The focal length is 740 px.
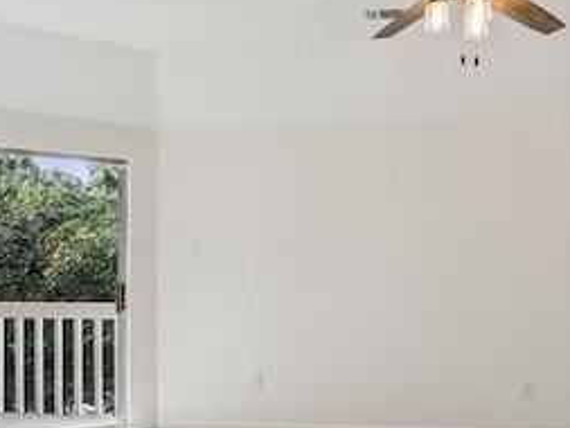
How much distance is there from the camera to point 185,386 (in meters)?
5.61

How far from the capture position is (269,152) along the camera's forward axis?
18.3ft

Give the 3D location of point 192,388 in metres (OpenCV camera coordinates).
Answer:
(-0.66, 1.30, 5.59)

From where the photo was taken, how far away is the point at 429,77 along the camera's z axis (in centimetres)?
502

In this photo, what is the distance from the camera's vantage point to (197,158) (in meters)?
5.69

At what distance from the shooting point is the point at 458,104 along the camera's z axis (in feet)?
16.8

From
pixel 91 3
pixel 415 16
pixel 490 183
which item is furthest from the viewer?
pixel 490 183

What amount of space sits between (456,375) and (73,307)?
277 cm

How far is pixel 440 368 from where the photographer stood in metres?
5.18

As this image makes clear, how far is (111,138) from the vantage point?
5.58 m

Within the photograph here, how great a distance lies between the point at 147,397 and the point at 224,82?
236 centimetres

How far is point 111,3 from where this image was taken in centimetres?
436

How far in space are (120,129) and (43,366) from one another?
5.78 ft

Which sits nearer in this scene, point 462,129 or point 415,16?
point 415,16

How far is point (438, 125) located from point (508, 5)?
2.22 meters

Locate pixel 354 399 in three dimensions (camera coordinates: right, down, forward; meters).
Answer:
(0.52, 1.35, 5.31)

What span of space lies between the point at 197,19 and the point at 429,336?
2633mm

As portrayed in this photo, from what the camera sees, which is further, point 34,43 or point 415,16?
point 34,43

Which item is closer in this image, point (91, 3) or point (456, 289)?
point (91, 3)

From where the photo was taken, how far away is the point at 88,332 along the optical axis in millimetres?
5567

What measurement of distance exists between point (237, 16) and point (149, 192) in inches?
68.4

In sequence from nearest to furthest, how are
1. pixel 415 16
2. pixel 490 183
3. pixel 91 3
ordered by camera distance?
pixel 415 16
pixel 91 3
pixel 490 183

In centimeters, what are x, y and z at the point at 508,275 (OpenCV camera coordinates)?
(159, 44, 508)
